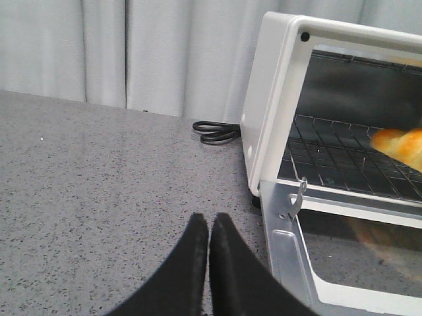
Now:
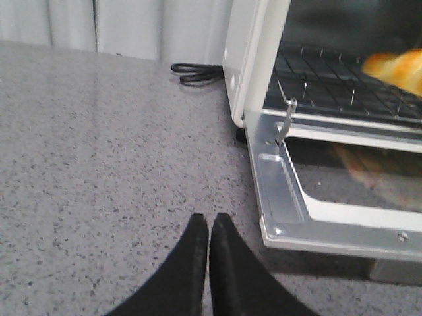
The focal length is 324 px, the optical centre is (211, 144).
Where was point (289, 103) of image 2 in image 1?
[301, 181]
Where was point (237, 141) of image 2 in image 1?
[253, 207]
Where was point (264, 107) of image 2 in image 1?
[278, 177]
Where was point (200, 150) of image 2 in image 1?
hidden
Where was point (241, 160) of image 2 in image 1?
[257, 227]
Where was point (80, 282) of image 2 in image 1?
out of view
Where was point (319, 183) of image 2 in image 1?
[330, 256]
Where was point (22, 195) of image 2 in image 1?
[61, 259]
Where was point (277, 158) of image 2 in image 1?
[289, 233]
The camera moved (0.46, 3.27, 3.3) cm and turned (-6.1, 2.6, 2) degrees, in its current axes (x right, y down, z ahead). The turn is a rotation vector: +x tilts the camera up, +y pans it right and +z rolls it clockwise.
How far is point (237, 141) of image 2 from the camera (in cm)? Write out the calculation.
In image 1: (253, 207)
Lens distortion: small
With the camera's turn undone = (253, 207) rotated by (6.1, -2.6, -2) degrees = (239, 170)
Disparity in y = 170 - 141 = 29 px
Pixels from centre = 170 - 144 = 26 px
Depth = (focal length * move down - pixels from centre * move ahead) / disparity = (324 * 3.27 - 26 * 3.3) / 29 = (1059.48 - 85.8) / 29 = 973.68 / 29 = 33.6 cm
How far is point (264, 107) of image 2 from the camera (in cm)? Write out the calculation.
In image 1: (278, 177)
Lens distortion: small
With the camera's turn undone = (278, 177) rotated by (6.1, -2.6, -2) degrees = (263, 140)
Disparity in y = 140 - 107 = 33 px
Pixels from centre = 140 - 144 = -4 px
Depth = (focal length * move down - pixels from centre * move ahead) / disparity = (324 * 3.27 - (-4) * 3.3) / 33 = (1059.48 - (-13.2)) / 33 = 1072.68 / 33 = 32.5 cm
